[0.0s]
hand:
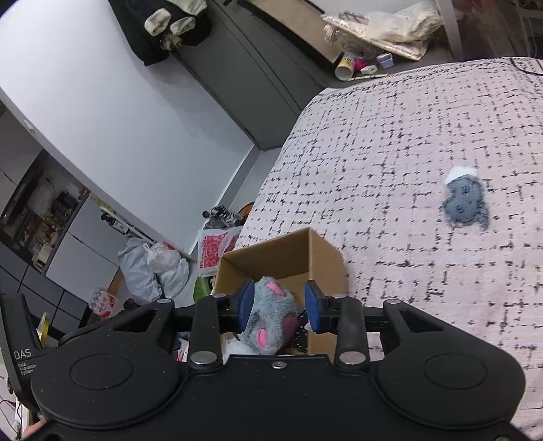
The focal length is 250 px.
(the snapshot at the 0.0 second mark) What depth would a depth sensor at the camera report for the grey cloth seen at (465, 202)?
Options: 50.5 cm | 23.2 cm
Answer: 23.2 cm
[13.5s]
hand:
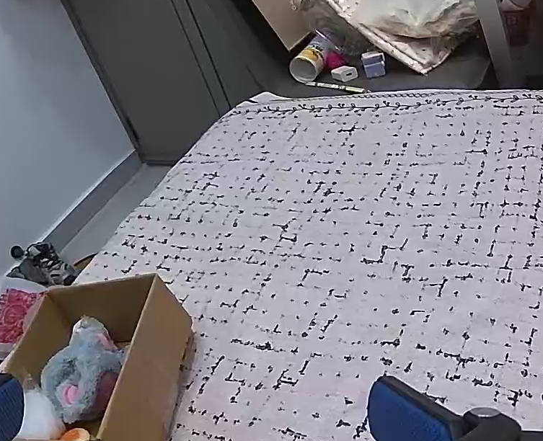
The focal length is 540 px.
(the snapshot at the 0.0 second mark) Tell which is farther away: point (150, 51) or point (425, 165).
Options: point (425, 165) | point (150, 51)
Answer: point (150, 51)
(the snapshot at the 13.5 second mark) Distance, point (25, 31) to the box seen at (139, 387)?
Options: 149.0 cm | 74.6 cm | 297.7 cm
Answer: 149.0 cm
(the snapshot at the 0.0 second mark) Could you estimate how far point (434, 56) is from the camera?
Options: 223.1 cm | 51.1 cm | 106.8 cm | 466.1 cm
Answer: 51.1 cm
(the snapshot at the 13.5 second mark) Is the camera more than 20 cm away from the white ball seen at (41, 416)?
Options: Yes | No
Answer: Yes
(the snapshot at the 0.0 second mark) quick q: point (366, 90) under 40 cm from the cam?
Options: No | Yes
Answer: No
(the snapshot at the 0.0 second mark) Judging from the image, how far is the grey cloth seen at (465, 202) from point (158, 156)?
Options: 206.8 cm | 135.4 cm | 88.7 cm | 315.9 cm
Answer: 135.4 cm
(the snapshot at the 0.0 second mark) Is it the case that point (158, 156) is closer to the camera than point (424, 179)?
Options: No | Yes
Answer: No
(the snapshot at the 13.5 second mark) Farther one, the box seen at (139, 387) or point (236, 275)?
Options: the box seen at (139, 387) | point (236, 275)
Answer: point (236, 275)
